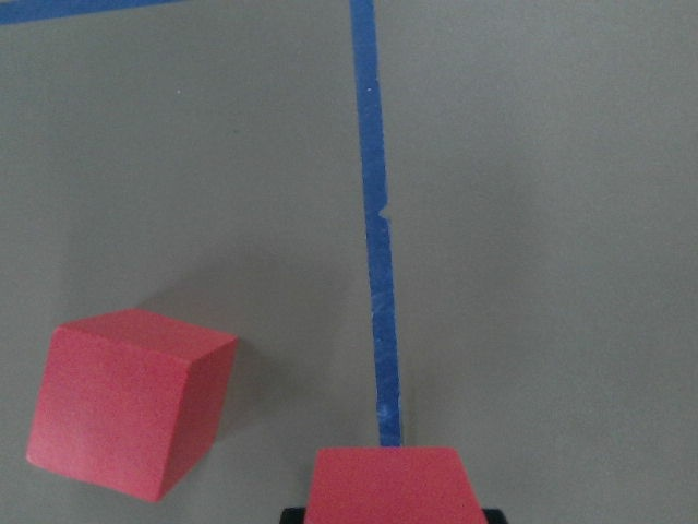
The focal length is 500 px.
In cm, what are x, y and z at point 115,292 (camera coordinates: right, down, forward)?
(-10.4, 1.4, 22.3)

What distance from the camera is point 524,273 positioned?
8.10 inches

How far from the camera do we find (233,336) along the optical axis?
0.21 meters

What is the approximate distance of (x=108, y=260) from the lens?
0.22 m

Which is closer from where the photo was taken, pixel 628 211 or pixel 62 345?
pixel 62 345

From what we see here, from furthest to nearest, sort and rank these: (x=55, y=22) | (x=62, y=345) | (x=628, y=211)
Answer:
1. (x=55, y=22)
2. (x=628, y=211)
3. (x=62, y=345)

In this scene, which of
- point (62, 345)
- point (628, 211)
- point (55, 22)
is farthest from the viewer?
point (55, 22)

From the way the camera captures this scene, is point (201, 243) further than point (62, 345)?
Yes

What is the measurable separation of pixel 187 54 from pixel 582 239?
184mm

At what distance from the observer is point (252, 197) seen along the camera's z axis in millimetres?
216

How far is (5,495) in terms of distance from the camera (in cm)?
23.0

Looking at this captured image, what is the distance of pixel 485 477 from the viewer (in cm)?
20.8

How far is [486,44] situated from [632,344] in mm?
135

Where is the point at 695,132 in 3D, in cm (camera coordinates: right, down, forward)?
(13.7, -5.0, 19.8)

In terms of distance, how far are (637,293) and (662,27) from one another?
106 mm

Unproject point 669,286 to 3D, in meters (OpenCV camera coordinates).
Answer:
(0.128, 0.011, 0.200)

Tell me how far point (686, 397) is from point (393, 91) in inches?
6.75

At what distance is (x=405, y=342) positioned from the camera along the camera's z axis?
211 mm

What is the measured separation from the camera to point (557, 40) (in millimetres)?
203

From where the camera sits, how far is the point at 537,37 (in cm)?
20.3

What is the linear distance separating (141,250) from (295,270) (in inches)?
2.73

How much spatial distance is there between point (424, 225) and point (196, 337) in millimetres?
103
